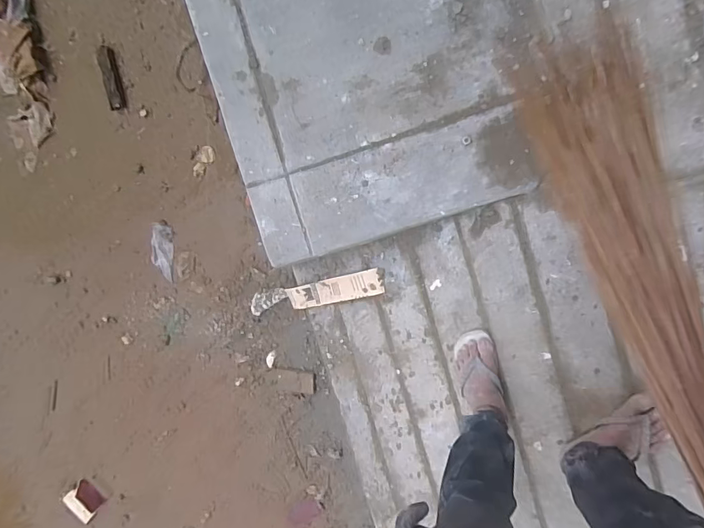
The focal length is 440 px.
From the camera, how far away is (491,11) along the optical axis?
0.872m

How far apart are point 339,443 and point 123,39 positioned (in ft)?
4.281

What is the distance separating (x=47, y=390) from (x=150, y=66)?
1.058m

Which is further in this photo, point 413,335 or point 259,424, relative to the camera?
point 259,424

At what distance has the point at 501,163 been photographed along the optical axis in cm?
91.3

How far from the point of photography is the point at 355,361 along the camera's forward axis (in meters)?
1.168

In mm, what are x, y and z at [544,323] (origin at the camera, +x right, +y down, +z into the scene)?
(412, 128, 934)

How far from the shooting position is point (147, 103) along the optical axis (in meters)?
1.247

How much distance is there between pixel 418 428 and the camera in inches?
44.00

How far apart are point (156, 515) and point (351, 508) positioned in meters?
0.661

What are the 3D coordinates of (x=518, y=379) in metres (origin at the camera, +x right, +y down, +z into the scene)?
(0.375, 0.259, 0.979)

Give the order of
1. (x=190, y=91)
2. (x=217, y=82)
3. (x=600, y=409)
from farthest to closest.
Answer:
(x=190, y=91) → (x=217, y=82) → (x=600, y=409)

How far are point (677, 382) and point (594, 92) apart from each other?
577mm

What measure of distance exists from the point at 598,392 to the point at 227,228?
1020mm

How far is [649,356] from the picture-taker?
453mm

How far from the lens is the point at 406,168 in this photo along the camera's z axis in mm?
959

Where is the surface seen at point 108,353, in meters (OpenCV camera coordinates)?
(-0.765, 0.282, 1.371)

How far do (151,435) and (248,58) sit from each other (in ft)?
3.754

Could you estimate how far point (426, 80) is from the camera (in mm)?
926

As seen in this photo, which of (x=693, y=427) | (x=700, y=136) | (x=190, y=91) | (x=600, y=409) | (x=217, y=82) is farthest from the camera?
(x=190, y=91)

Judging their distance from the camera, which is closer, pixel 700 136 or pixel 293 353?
pixel 700 136

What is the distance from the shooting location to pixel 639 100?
76.2 centimetres

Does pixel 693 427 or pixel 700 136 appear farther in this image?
pixel 700 136
